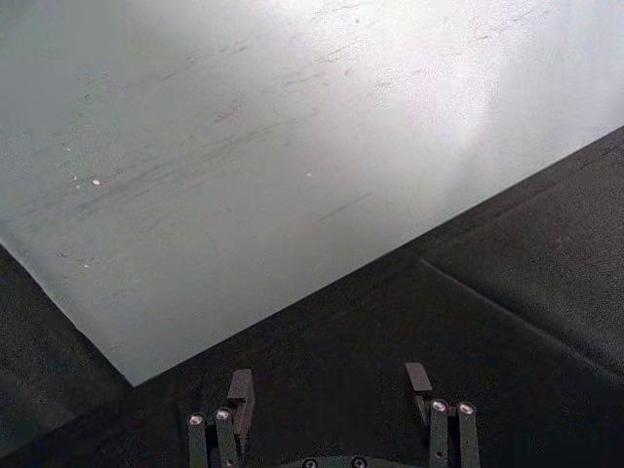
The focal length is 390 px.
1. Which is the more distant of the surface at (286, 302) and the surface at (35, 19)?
The surface at (286, 302) is further away.
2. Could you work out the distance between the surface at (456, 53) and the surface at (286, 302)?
I'd say 58.3 cm.
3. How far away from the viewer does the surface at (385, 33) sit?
Looks like 66.6 cm.
